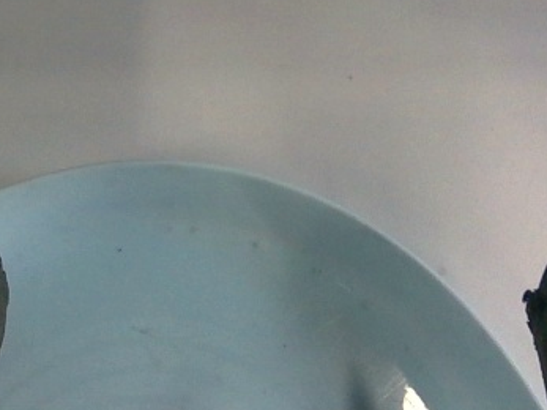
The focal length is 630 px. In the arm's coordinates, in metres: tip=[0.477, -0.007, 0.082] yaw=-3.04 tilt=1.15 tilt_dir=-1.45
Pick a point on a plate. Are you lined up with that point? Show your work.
Plate: at (218, 308)
Where the gripper would land if lowered vertically: (259, 376)
Offset right in the image ≈ -0.010 m
Offset up in the image ≈ 0.016 m
Image right, in the arm's axes = (cos(yaw), sin(yaw)) = (cos(-3.04), sin(-3.04)) = (-0.995, -0.101)
Image up, in the arm's axes = (-sin(yaw), cos(yaw)) = (0.101, -0.995)
Move = offset right * image right + offset up * image up = -0.010 * (-0.995, -0.101) + 0.016 * (0.101, -0.995) = (0.012, -0.015) m
New position = tip + move = (0.477, -0.007) + (0.012, -0.015) = (0.489, -0.022) m
Length of the move = sqrt(0.012^2 + (-0.015)^2) = 0.019 m
Lined up (within 0.02 m)? 0.019 < 0.02, so yes
